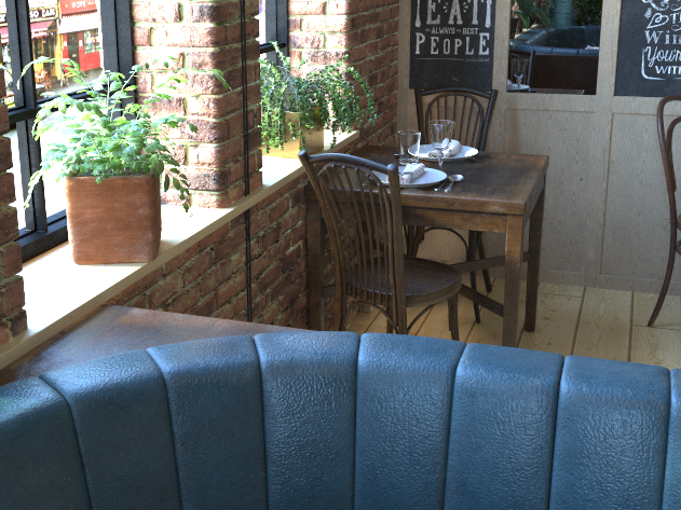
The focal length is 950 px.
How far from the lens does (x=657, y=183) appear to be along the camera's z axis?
13.8ft

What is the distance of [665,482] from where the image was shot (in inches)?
61.0

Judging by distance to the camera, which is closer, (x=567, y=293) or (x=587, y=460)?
(x=587, y=460)

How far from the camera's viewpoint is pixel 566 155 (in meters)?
4.30

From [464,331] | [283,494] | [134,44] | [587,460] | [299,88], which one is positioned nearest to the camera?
[587,460]

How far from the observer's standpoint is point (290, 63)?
12.2 ft

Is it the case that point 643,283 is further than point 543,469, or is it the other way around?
point 643,283

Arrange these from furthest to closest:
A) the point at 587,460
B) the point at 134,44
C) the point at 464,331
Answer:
the point at 464,331 → the point at 134,44 → the point at 587,460

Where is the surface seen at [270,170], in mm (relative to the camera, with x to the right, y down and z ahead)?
(-229, -274, 3071)

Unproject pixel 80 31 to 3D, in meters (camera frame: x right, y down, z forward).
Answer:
(-0.66, -0.57, 2.37)

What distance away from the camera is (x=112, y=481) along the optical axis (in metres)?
1.55

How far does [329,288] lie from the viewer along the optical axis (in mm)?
3420

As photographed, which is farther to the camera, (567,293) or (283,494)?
(567,293)

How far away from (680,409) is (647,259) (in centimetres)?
292

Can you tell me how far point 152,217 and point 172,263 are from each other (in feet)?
0.80

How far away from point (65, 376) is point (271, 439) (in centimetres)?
37

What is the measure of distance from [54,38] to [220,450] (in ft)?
3.85

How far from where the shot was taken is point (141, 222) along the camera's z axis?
213cm

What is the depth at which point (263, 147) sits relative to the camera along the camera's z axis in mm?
3292

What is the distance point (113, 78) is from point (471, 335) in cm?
212

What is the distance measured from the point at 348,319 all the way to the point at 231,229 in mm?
1360

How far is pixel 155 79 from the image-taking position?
256cm

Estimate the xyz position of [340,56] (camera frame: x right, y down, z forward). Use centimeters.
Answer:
(0, -76, 364)
